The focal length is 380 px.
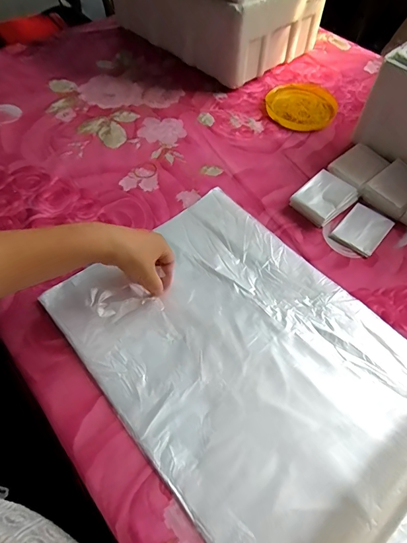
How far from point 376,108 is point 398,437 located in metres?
0.476

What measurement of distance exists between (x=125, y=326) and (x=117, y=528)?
202 millimetres

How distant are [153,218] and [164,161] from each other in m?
0.127

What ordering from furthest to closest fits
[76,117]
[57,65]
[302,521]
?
[57,65]
[76,117]
[302,521]

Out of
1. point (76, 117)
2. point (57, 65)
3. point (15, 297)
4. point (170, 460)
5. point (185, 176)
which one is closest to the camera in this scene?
point (170, 460)

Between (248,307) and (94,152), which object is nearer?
(248,307)

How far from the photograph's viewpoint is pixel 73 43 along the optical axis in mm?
816

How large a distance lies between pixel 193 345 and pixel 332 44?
788mm

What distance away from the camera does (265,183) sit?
23.97 inches

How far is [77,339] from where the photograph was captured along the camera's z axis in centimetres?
43.8

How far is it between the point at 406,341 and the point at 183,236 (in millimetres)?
318

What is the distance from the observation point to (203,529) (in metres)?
0.352

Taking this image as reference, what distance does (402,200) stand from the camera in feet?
1.842

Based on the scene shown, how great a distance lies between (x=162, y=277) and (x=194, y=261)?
5.4 centimetres

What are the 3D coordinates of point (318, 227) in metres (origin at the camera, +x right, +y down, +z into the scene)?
(0.170, -0.065, 0.563)

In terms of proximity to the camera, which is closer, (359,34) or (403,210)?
(403,210)

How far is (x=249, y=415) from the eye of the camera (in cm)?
41.0

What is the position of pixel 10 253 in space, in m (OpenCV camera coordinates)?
(-0.180, -0.017, 0.354)

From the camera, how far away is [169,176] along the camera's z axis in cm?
62.2

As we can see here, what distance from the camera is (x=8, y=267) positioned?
35.9cm

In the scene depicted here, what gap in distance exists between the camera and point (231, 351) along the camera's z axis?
448 millimetres

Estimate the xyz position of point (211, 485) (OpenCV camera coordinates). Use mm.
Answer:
(7, 211, 373)
